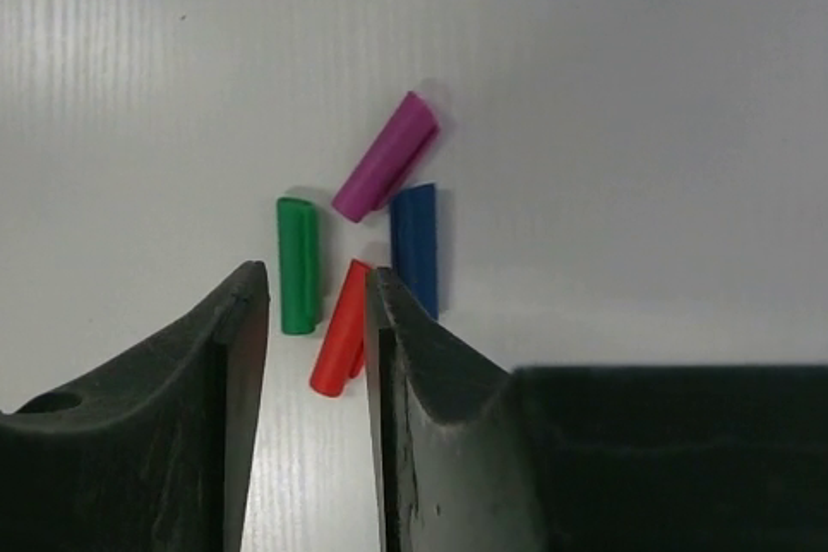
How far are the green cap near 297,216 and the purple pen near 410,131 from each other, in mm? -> Estimated: 42 millimetres.
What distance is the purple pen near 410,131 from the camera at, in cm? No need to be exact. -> It's 20 centimetres away.
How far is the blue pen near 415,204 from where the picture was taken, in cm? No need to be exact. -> It's roughly 20 centimetres from the lens.
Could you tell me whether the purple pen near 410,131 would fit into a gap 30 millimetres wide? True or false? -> true
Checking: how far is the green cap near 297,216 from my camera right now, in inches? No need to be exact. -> Depth: 8 inches.
